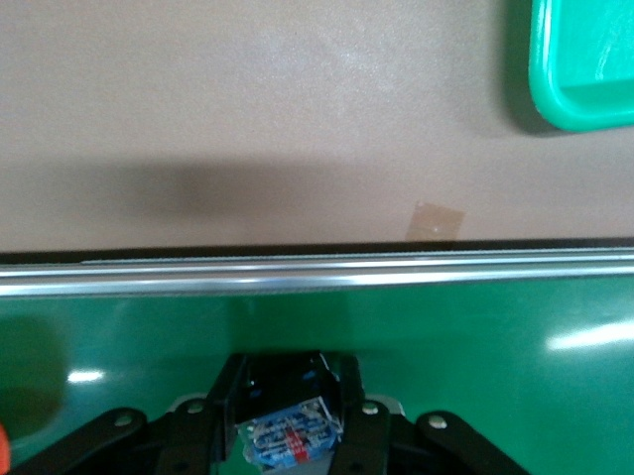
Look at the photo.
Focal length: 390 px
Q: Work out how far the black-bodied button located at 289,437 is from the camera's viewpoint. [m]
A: around 0.139 m
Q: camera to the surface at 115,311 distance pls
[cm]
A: around 14.4 cm
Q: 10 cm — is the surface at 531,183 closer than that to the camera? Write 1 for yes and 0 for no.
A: 0
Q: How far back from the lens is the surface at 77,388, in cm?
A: around 15.2 cm
